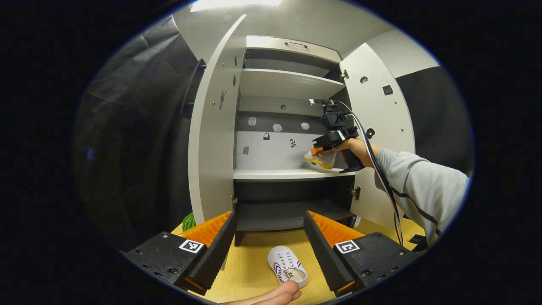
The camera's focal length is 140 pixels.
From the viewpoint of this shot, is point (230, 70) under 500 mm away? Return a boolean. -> true
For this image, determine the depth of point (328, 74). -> approx. 59.0 cm
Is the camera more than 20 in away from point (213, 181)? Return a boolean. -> false
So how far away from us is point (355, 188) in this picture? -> approx. 43.5 cm
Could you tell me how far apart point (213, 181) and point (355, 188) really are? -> approx. 49.3 cm
